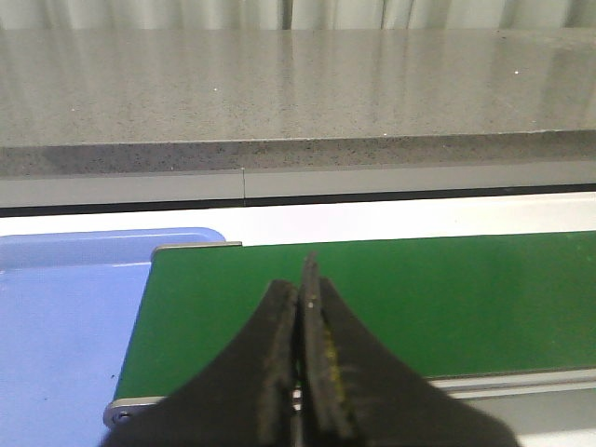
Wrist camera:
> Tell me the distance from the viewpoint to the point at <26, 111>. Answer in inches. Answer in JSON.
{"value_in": 23.9}
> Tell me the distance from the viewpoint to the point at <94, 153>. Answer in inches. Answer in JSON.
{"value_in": 20.9}
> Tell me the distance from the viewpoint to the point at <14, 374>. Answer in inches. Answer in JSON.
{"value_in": 14.5}
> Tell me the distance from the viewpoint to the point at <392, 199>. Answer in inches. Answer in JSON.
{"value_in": 24.4}
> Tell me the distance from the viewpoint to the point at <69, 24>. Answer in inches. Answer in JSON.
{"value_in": 41.4}
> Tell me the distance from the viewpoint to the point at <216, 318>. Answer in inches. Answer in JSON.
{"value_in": 13.1}
